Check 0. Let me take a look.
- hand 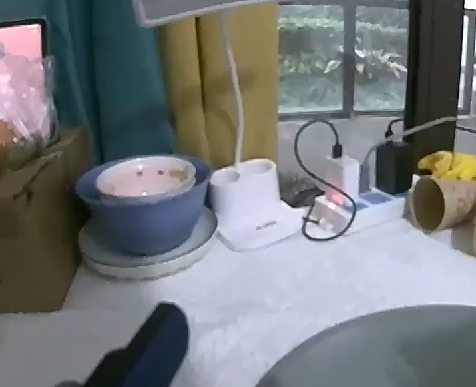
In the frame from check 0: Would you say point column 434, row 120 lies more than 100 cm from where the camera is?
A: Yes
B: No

B: No

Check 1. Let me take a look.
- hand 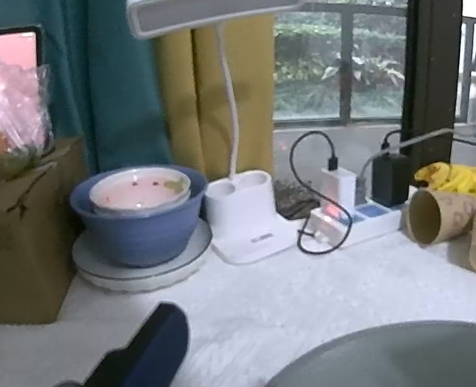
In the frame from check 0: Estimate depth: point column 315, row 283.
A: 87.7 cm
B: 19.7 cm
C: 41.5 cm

C: 41.5 cm

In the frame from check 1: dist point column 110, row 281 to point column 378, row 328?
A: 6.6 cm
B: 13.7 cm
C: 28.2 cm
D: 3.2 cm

C: 28.2 cm

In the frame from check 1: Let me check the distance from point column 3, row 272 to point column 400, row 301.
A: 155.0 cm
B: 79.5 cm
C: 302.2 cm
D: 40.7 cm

D: 40.7 cm

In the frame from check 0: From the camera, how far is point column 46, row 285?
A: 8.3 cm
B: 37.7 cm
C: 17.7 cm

B: 37.7 cm

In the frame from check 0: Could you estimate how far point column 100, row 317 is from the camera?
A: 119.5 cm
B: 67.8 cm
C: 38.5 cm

C: 38.5 cm

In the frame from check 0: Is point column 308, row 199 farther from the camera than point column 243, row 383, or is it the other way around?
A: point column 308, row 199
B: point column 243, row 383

A: point column 308, row 199

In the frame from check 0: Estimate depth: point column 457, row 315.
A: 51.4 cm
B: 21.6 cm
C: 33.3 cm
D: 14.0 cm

C: 33.3 cm

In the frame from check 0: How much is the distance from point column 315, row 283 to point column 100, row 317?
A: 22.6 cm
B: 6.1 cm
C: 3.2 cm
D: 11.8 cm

A: 22.6 cm

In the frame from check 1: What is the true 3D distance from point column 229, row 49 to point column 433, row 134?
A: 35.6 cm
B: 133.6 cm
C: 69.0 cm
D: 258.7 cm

A: 35.6 cm

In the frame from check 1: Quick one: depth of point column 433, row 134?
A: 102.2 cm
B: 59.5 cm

B: 59.5 cm

